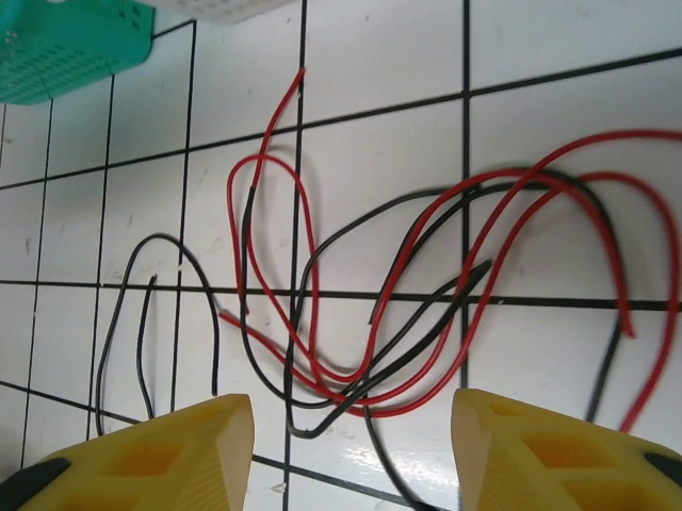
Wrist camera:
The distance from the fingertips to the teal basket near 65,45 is 32 centimetres.
